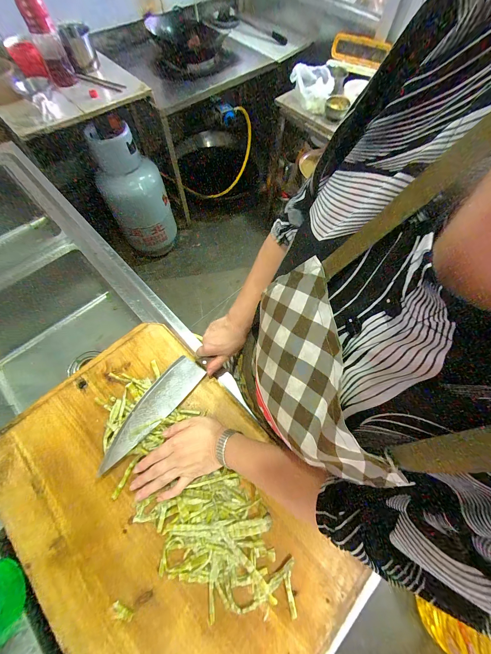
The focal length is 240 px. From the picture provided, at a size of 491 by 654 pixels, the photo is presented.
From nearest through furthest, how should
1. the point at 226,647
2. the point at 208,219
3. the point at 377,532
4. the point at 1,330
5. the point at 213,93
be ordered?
the point at 377,532 < the point at 226,647 < the point at 1,330 < the point at 213,93 < the point at 208,219

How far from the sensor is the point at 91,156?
3.922ft

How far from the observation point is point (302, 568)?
370 millimetres

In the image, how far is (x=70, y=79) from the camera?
1380 millimetres

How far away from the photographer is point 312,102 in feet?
3.991

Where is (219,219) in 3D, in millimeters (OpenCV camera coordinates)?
(-189, -784, 1769)

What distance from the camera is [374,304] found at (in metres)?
0.189

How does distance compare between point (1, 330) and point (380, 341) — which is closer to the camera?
point (380, 341)

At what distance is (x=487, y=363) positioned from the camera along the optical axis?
132 mm

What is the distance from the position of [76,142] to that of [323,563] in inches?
68.91

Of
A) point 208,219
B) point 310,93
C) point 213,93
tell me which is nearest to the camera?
point 310,93

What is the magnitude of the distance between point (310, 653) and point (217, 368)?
419 millimetres

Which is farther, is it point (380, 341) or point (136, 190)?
point (136, 190)

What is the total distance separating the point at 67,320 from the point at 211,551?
785 mm

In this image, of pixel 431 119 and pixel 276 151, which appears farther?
pixel 276 151

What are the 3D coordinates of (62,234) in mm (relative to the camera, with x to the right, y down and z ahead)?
(-529, -268, 706)

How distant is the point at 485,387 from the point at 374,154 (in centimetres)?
17.9

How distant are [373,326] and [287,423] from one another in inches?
4.97

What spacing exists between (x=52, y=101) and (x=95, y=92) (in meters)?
0.245

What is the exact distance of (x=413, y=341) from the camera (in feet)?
0.536

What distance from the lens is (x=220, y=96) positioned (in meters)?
1.502

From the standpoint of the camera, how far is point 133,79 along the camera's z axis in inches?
48.86

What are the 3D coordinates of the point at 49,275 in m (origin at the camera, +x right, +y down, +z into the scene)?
(-0.570, -0.149, 0.709)
